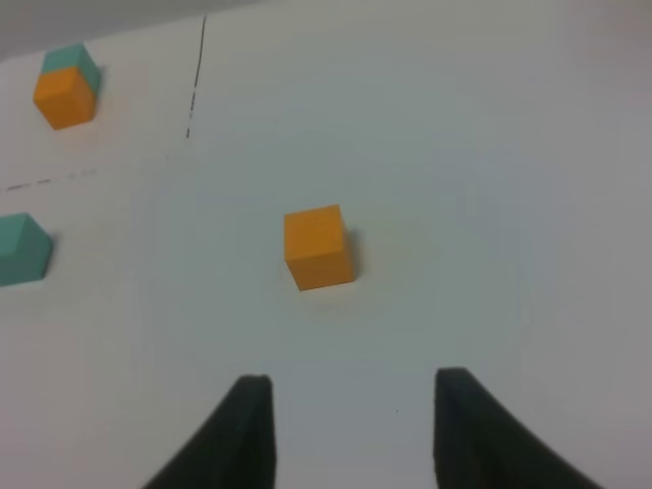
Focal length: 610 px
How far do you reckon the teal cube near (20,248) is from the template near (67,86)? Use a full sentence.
From the teal cube near (20,248) to the template near (67,86) it is 19.2 cm.
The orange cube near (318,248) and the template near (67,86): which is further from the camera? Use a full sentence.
Between the orange cube near (318,248) and the template near (67,86), the more distant from the lens is the template.
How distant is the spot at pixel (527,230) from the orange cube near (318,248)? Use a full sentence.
The 3D distance between the orange cube near (318,248) and the spot at pixel (527,230) comes to 14.5 cm.
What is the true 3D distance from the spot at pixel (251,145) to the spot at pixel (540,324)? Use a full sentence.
The spot at pixel (251,145) and the spot at pixel (540,324) sit about 29.2 cm from each other.
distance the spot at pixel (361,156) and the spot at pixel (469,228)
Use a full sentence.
The distance from the spot at pixel (361,156) to the spot at pixel (469,228) is 11.7 cm.
